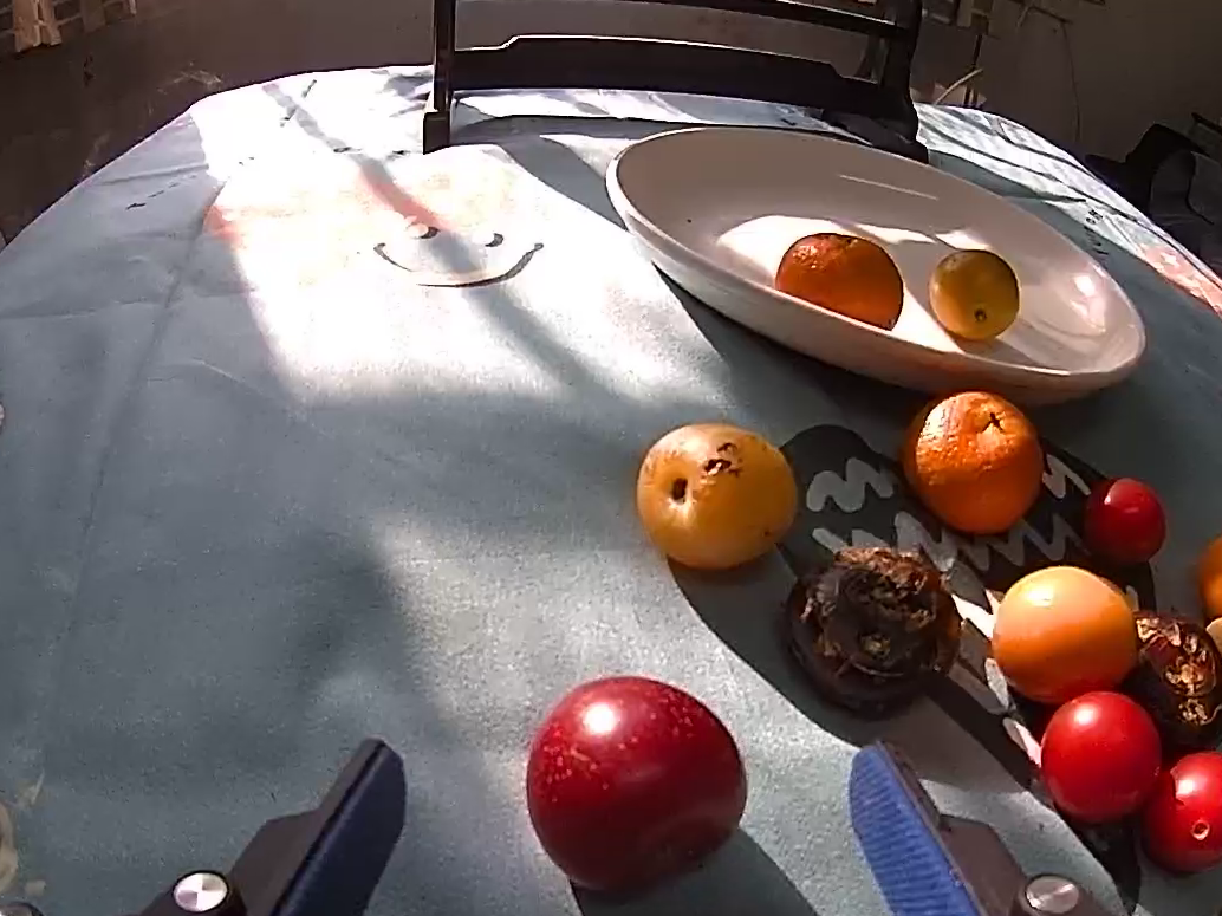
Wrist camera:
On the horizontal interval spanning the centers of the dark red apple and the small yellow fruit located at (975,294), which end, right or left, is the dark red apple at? left
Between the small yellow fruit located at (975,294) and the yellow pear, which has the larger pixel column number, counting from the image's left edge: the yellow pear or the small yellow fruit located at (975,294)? the small yellow fruit
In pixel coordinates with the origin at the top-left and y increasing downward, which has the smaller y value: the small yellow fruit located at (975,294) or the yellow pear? the small yellow fruit
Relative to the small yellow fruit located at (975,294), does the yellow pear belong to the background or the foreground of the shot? the foreground
